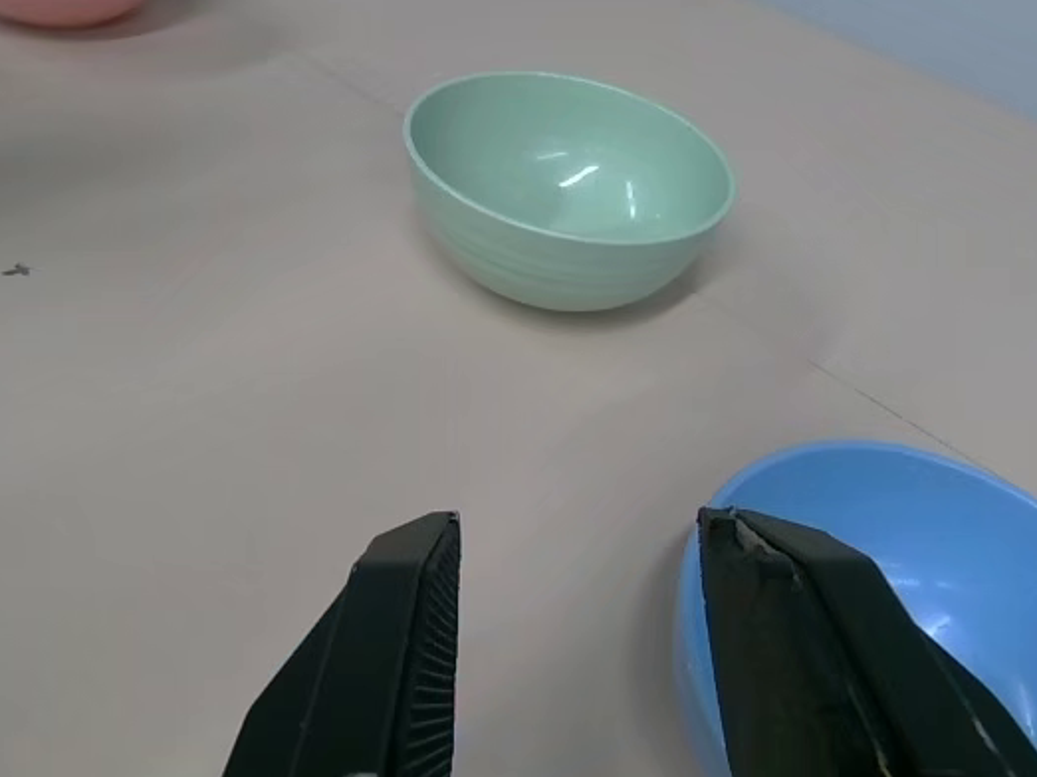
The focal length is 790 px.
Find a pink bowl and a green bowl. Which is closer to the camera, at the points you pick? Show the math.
Pink bowl: pixel (88, 10), depth ≈ 38.9 cm
Green bowl: pixel (572, 193), depth ≈ 34.6 cm
Comparison: 34.6 < 38.9
Closer: green bowl
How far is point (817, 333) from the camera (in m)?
0.331
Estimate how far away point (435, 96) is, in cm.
30.5
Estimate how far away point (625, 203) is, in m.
0.346
